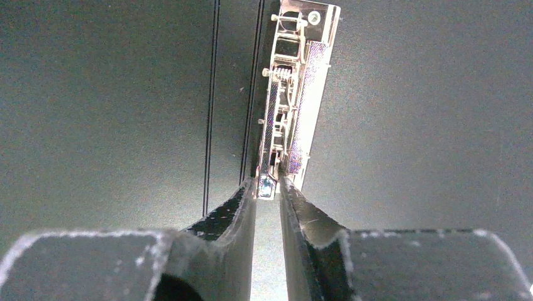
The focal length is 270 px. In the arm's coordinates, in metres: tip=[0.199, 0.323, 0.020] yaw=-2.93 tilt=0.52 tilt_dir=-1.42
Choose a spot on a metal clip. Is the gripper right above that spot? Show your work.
Metal clip: at (295, 94)
Spot straight below the gripper: (267, 178)
Offset right in the image ≈ 0.014 m
Offset up in the image ≈ 0.048 m
Image right, in the arm's axes = (cos(yaw), sin(yaw)) = (cos(-2.93), sin(-2.93)) = (-0.978, -0.210)
Image up, in the arm's axes = (-sin(yaw), cos(yaw)) = (0.210, -0.978)
Move = offset right × image right + offset up × image up = 0.014 × (-0.978, -0.210) + 0.048 × (0.210, -0.978) = (-0.004, -0.050) m
New position = tip + move = (0.199, 0.323) + (-0.004, -0.050) = (0.195, 0.273) m
Distance to move = √((-0.004)² + (-0.050)²) = 0.050 m
Lined up (within 0.02 m)? 0.050 ≥ 0.02, so no
